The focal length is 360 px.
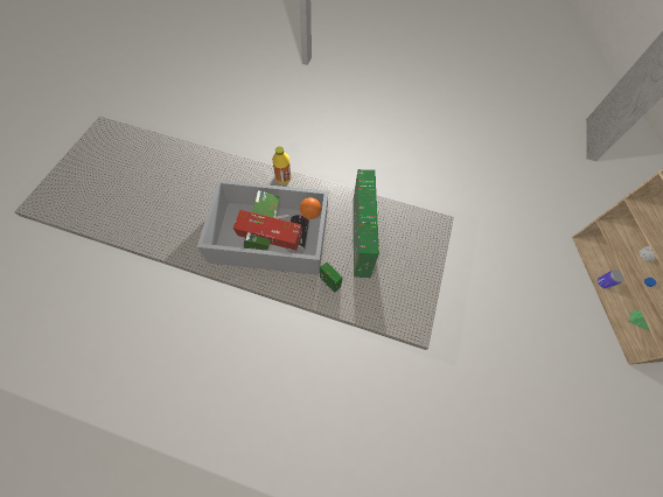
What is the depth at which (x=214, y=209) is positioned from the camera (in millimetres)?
1177

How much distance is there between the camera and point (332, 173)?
2.52 meters

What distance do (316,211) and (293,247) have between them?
0.481 ft

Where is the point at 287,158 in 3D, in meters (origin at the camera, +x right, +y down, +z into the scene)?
(-0.158, -0.325, 1.275)

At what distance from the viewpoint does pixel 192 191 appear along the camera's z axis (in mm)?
1335

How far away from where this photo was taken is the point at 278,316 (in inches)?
80.34

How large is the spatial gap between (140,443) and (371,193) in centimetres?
165.0

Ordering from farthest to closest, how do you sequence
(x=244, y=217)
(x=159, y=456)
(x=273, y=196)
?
(x=159, y=456)
(x=273, y=196)
(x=244, y=217)

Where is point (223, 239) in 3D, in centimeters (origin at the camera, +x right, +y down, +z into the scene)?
(-37.8, -3.2, 124.6)

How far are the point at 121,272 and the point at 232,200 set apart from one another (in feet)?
4.13

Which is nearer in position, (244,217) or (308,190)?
(244,217)

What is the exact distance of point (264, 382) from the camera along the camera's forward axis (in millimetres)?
1882

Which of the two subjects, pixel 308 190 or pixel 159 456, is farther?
pixel 159 456

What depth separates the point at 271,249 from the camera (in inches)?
48.66

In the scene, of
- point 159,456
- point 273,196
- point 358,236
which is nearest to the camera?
point 358,236

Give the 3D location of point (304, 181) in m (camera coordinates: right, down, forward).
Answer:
(-0.107, -0.260, 1.374)

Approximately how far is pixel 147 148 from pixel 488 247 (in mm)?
1984

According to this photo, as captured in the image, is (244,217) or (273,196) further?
(273,196)

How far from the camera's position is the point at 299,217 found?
122.0 centimetres

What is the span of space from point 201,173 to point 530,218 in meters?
2.11

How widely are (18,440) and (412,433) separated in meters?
1.91

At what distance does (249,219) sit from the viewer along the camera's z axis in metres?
1.13

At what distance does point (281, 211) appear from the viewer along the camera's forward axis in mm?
1306
